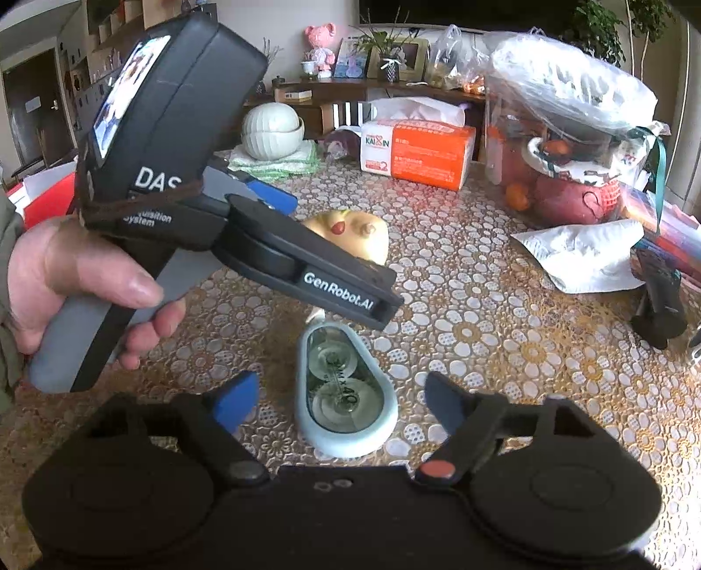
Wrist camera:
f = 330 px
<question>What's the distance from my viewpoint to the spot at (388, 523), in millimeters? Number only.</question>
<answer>44</answer>
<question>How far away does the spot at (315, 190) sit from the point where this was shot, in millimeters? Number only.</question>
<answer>365</answer>
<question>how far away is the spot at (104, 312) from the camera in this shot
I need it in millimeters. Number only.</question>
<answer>115</answer>
